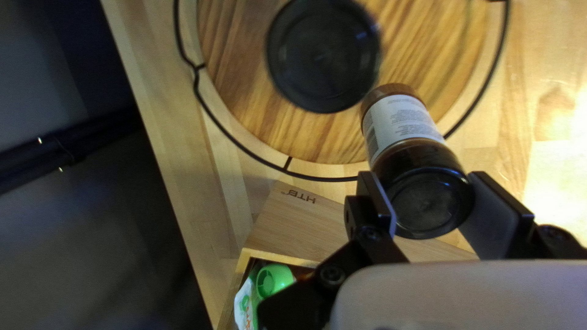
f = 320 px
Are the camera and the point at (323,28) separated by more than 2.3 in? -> yes
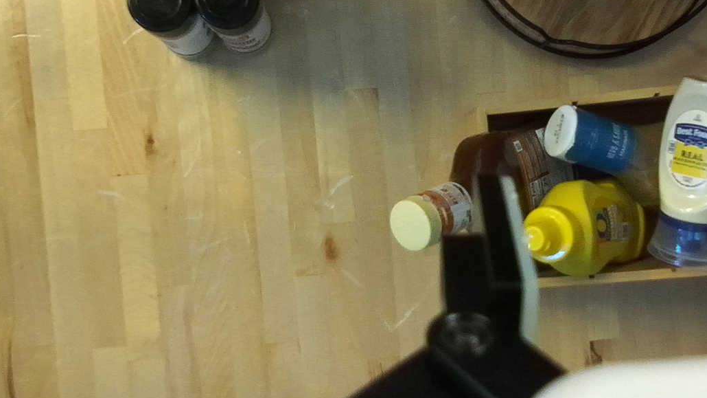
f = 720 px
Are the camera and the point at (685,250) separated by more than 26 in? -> no
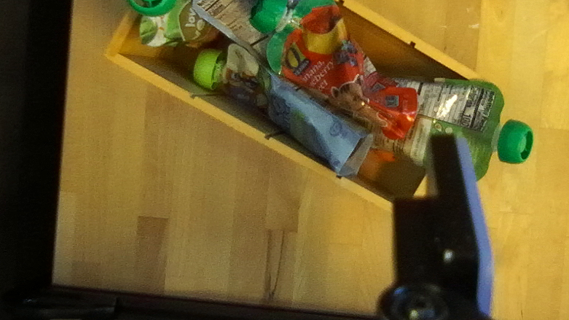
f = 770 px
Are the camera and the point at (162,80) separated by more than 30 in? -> no
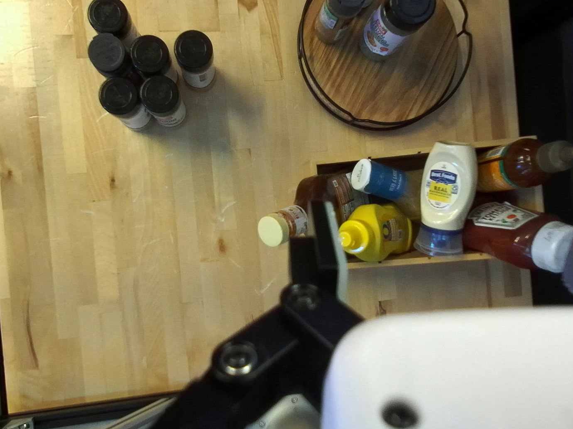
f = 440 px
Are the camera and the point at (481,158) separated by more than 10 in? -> yes
